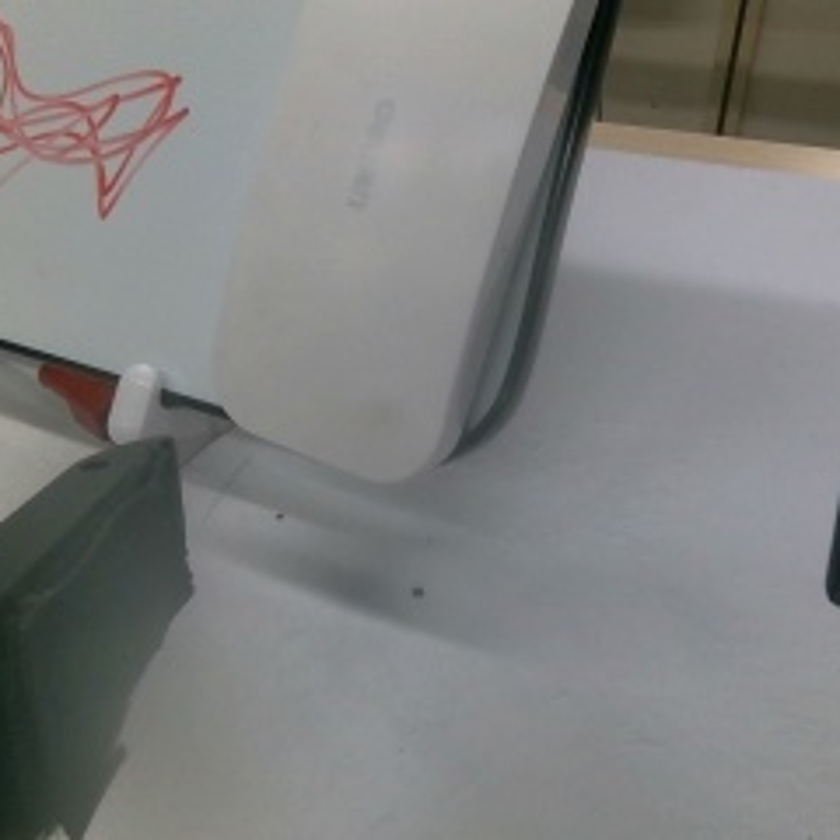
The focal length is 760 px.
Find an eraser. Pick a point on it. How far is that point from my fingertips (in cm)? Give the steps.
Where the fingertips would meet: at (499, 477), depth ~ 11.2 cm
Eraser: at (400, 225), depth ~ 15.4 cm
Ahead = object depth - fingertip depth = 15.4 - 11.2 = 4.2 cm
Right of the fingertips ~ -1.7 cm
Down from the fingertips ~ -4.8 cm
Straight-line distance = sqrt(ahead**2 + right**2 + down**2) = sqrt(4.2**2 + (-1.7)**2 + (-4.8)**2) = 6.6 cm
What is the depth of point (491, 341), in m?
0.166
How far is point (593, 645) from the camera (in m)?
0.172
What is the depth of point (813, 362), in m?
0.253
